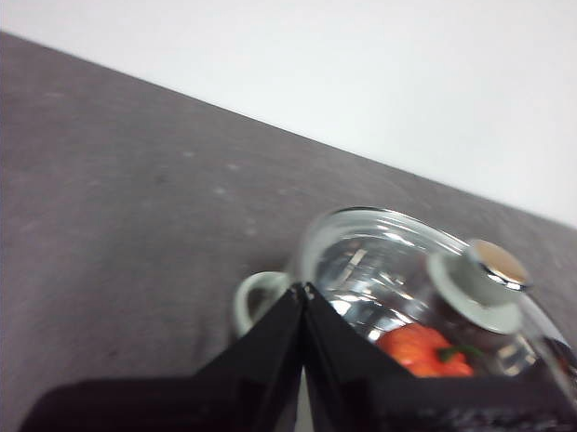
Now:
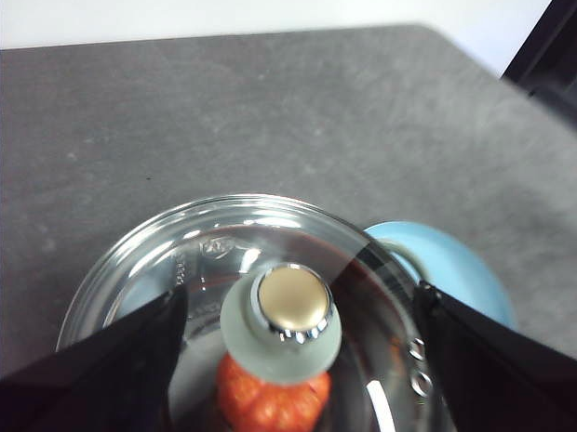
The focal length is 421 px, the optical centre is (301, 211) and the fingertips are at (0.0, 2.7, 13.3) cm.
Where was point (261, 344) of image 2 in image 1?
[463, 291]
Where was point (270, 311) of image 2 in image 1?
[485, 259]
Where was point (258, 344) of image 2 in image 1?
[461, 290]
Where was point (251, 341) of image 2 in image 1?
[455, 286]
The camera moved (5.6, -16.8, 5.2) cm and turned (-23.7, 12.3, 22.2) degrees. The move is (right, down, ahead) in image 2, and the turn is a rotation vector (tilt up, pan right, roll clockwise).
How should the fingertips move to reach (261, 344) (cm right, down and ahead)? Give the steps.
In image 1: (463, 291)
Lens distortion: small
Corrected for the turn = (463, 291) rotated by (23.7, -12.3, -22.2) degrees = (354, 69)
Shift in y = 69 − 344 = -275 px
Pixels from centre = 69 − 211 = -142 px
Depth = (focal length × move down − pixels from centre × move ahead) ÷ shift = (421 × (-16.8) − (-142) × 5.2) ÷ (-275) = (-7072.8 − (-738.4)) ÷ (-275) = -6334.4 ÷ (-275) = 23.0 cm
Right of the camera = (x − centre x) × depth ÷ focal length = (261 − 301) × 23.0 ÷ 421 = -2.2 cm
Down from the camera = (y − centre y) × depth ÷ focal length = (344 − 211) × 23.0 ÷ 421 = 7.3 cm
From the fingertips = (right, down, depth) − fingertips = (-2.2, 7.3, 23.0) − (0.0, 2.7, 13.3) = (-2.2, 4.6, 9.7) cm
Between the fingers? no
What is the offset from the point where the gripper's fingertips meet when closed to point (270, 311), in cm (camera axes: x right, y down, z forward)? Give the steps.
In image 1: (485, 259)
Lens distortion: small
Corrected for the turn = (485, 259) rotated by (23.7, -12.3, -22.2) degrees = (365, 30)
Shift in y = 30 − 311 = -281 px
Pixels from centre = 30 − 211 = -181 px
Depth = (focal length × move down − pixels from centre × move ahead) ÷ shift = (421 × (-16.8) − (-181) × 5.2) ÷ (-281) = (-7072.8 − (-941.2)) ÷ (-281) = -6131.6 ÷ (-281) = 21.8 cm
Right of the camera = (x − centre x) × depth ÷ focal length = (270 − 301) × 21.8 ÷ 421 = -1.6 cm
Down from the camera = (y − centre y) × depth ÷ focal length = (311 − 211) × 21.8 ÷ 421 = 5.2 cm
From the fingertips = (right, down, depth) − fingertips = (-1.6, 5.2, 21.8) − (0.0, 2.7, 13.3) = (-1.6, 2.5, 8.5) cm
Between the fingers? no
